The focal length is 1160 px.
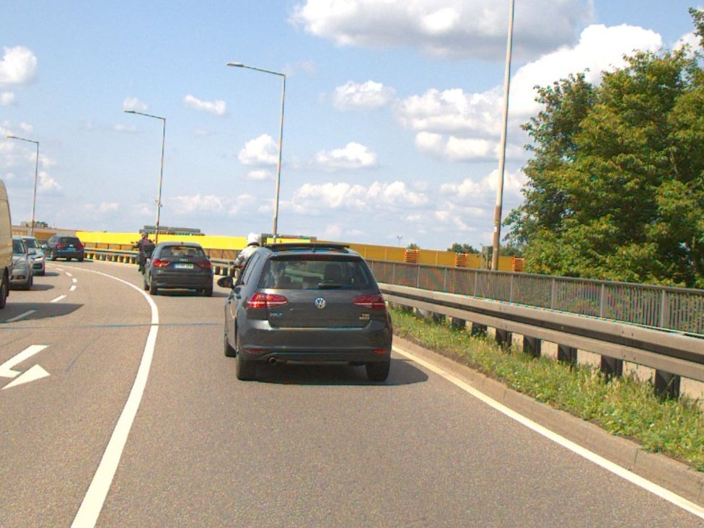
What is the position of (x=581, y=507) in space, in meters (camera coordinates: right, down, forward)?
(1.36, 1.37, 7.01)

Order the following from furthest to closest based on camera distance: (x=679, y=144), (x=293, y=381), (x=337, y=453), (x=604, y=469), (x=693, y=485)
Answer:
(x=679, y=144) → (x=293, y=381) → (x=337, y=453) → (x=604, y=469) → (x=693, y=485)

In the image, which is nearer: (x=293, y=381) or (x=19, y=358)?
(x=293, y=381)

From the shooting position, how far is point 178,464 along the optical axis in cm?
794

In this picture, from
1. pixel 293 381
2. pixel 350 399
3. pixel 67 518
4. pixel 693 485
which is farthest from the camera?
pixel 293 381

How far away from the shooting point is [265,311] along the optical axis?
12017mm

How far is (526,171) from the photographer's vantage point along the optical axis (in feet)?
89.9

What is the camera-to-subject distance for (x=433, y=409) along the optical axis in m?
11.1

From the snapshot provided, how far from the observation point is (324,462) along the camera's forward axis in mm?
8253

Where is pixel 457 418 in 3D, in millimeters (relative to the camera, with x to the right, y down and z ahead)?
(943, 1313, 10511)

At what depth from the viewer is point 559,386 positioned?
11.0 m

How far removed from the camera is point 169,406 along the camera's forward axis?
10899 millimetres

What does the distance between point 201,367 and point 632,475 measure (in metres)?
7.14

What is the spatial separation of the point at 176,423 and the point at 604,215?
58.7ft

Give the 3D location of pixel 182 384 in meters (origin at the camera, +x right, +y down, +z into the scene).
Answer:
(-1.81, 1.23, 12.38)

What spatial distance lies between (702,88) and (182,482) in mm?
18633

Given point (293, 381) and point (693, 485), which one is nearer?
point (693, 485)

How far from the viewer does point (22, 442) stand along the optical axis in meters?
8.69

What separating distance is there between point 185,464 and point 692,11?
19932mm

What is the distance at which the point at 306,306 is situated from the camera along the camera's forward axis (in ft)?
39.4

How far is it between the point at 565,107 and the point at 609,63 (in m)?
2.20

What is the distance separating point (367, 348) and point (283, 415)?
1947 mm

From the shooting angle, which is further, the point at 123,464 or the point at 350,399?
the point at 350,399
